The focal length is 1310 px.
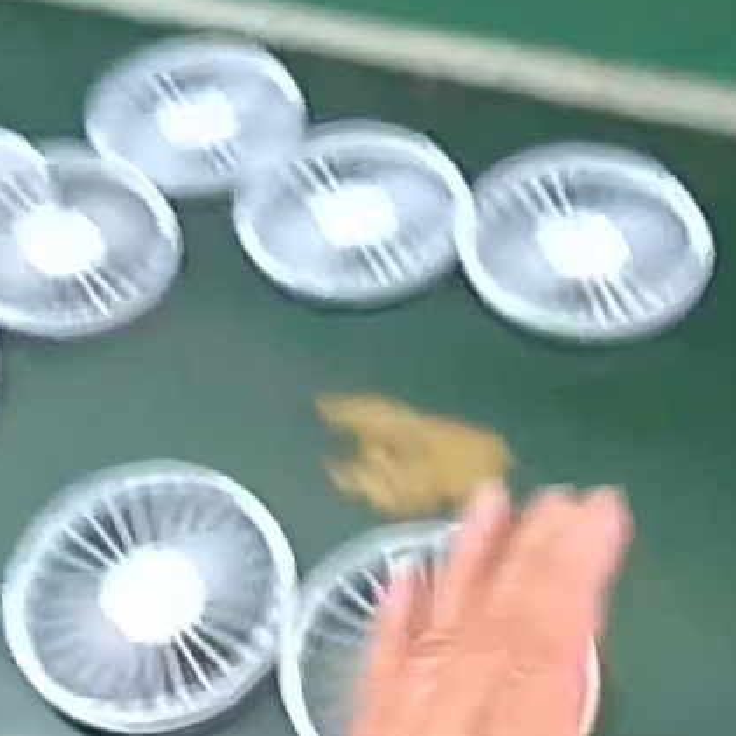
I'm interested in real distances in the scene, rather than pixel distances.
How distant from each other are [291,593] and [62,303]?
0.168 meters

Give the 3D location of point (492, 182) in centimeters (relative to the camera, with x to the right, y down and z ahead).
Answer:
(4.8, -7.2, 51.7)

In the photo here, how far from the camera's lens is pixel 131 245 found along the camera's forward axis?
1.712 feet

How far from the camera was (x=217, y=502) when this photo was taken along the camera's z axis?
1.407ft

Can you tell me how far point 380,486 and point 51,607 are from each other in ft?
0.377

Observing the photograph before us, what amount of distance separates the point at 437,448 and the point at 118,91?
0.240 m

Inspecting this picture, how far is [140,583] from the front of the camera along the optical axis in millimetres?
413

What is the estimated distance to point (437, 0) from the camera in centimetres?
84.8

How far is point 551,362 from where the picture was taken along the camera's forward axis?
494mm

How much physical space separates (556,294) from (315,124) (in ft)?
0.458

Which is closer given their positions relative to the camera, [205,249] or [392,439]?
[392,439]

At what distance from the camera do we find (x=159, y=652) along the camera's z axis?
399 millimetres

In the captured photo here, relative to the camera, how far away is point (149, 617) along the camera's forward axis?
406 mm

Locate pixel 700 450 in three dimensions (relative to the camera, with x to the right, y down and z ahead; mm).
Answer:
(114, 28, 454)

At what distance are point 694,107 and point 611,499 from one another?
0.295 meters

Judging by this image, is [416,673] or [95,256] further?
[95,256]

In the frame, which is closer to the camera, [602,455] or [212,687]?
[212,687]

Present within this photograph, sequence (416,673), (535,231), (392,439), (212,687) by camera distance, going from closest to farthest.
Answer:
(416,673) → (212,687) → (392,439) → (535,231)

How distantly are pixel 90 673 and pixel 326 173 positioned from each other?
9.14 inches

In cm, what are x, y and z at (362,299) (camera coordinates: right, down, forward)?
(-0.2, -2.6, 50.0)

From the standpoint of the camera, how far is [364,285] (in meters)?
0.499

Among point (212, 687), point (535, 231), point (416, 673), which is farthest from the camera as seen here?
point (535, 231)

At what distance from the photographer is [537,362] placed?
495mm
